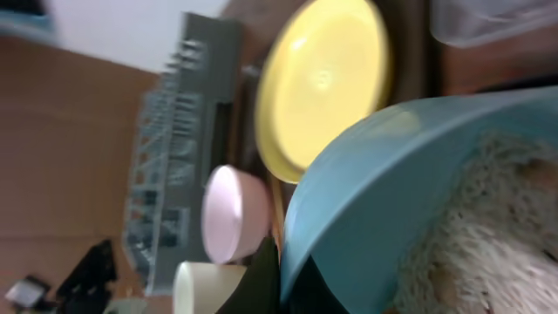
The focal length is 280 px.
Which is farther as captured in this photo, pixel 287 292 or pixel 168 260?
pixel 168 260

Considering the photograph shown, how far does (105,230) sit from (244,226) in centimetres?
83.4

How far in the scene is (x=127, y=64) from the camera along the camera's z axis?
0.965 m

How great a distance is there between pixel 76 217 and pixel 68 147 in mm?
223

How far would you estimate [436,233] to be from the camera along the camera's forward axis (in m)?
0.139

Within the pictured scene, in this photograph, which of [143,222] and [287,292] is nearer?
[287,292]

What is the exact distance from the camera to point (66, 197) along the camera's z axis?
880 mm

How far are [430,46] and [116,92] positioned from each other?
3.372 ft

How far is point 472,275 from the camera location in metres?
0.134

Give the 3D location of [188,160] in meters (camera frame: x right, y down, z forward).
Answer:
(-0.142, 0.007, 0.459)

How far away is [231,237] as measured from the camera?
0.387m

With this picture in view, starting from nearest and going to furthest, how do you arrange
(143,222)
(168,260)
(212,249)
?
(212,249) → (168,260) → (143,222)

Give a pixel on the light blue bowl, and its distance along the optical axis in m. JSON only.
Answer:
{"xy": [374, 174], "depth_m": 0.064}

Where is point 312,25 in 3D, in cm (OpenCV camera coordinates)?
(3.8, -13.5, 29.3)

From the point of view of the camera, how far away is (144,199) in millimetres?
845

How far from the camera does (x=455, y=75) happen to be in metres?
0.175

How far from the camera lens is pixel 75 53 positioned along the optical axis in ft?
3.009

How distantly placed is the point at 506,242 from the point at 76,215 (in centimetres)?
107.2
